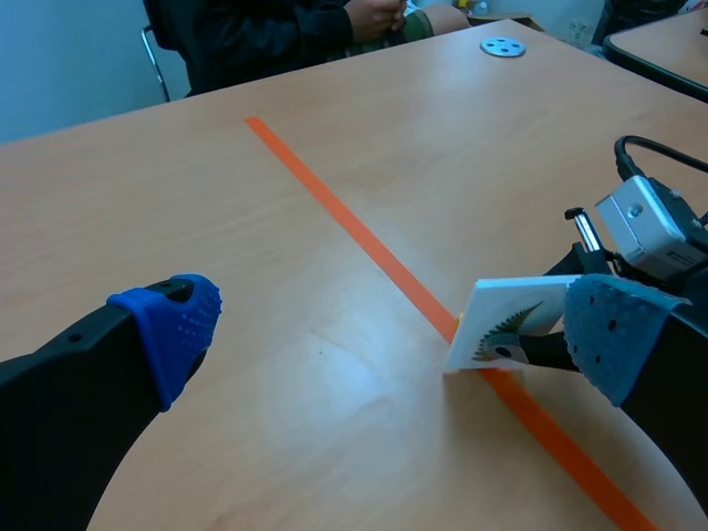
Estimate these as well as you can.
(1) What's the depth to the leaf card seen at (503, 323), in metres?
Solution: Close to 0.271 metres.
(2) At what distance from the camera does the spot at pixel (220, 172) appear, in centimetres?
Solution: Close to 47.0 centimetres.
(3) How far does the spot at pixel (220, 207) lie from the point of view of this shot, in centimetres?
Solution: The spot at pixel (220, 207) sits about 43.4 centimetres away.
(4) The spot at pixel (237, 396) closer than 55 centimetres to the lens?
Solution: yes
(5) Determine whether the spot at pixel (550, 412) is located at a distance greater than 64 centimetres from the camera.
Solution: no
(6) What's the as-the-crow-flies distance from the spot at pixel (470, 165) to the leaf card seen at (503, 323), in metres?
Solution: My estimate is 0.268 metres.
